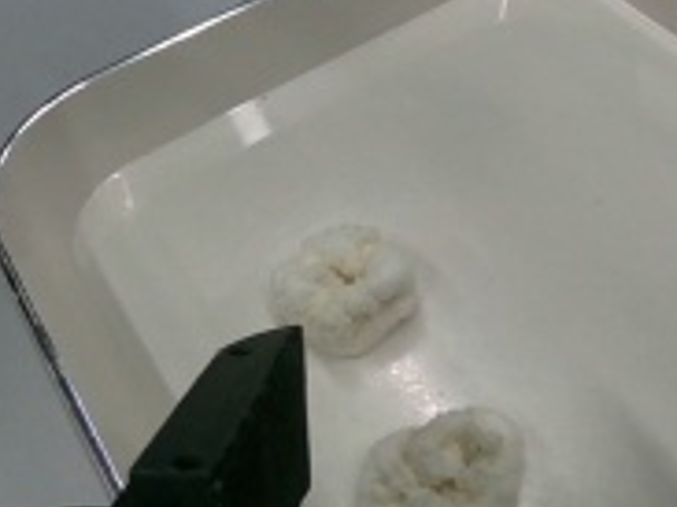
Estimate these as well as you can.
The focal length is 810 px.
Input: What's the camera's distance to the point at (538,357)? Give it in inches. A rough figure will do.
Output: Close to 5 inches.
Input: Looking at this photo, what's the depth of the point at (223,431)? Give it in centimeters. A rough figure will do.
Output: The camera is 7 centimeters from the point at (223,431).
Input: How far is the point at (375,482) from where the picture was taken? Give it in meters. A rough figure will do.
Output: The point at (375,482) sits about 0.12 meters away.
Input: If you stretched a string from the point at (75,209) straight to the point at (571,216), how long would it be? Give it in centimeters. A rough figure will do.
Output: The distance is about 10 centimeters.
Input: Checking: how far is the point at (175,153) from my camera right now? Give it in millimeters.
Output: Looks like 178 millimeters.
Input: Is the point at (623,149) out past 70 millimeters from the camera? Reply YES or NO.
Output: YES
